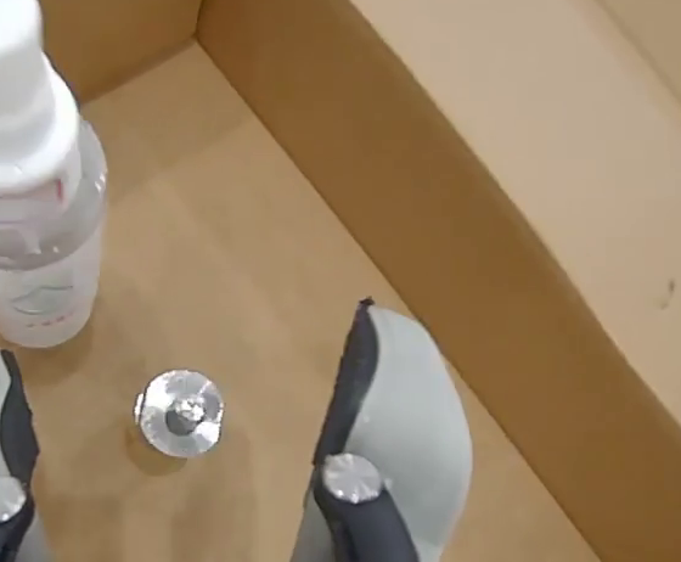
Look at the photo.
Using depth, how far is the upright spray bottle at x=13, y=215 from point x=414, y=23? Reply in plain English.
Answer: Around 0.154 meters, point to point.
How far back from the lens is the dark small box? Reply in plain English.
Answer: I'd need a view that shows the dark small box, and this one doesn't.
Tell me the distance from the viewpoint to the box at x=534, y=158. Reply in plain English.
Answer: Approximately 0.211 meters.
